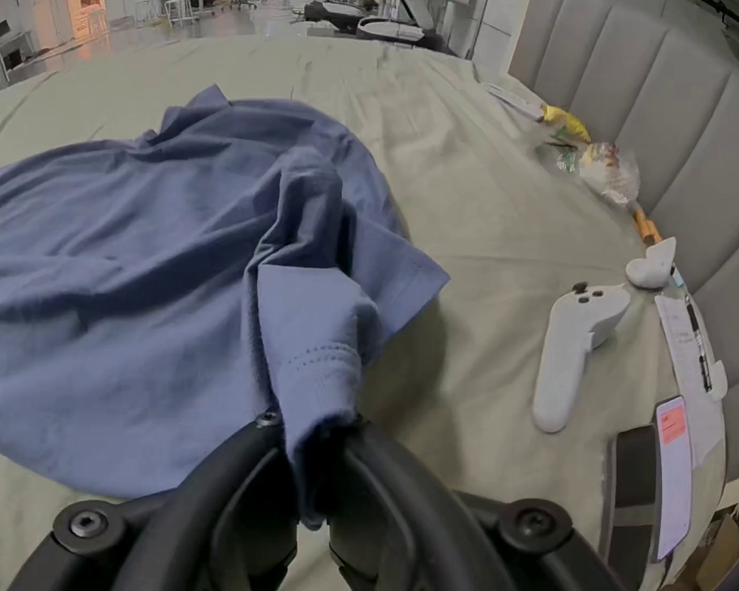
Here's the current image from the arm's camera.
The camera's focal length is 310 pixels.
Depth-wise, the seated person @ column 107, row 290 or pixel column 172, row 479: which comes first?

I can't see the seated person here.

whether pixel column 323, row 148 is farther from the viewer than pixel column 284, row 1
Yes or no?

no

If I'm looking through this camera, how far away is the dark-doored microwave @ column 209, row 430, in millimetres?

I can't answer that: there isn't a dark-doored microwave in the photo.

